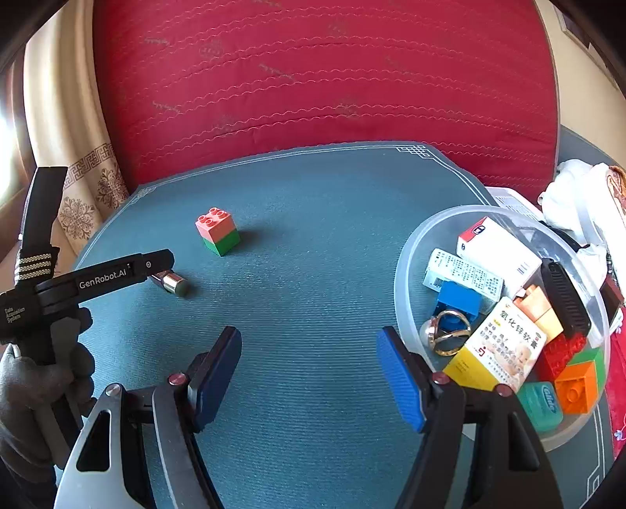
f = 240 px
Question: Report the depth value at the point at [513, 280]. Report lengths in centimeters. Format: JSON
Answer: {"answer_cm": 13.7}

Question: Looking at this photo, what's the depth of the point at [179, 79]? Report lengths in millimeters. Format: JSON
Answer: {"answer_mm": 420}

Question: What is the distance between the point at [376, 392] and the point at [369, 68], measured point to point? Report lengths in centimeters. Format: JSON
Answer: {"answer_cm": 65.7}

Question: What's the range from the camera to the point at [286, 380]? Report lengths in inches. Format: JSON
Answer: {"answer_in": 6.0}

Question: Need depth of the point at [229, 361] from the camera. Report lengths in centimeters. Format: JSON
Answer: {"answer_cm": 9.6}

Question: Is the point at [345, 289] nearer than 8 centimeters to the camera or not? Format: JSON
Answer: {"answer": false}

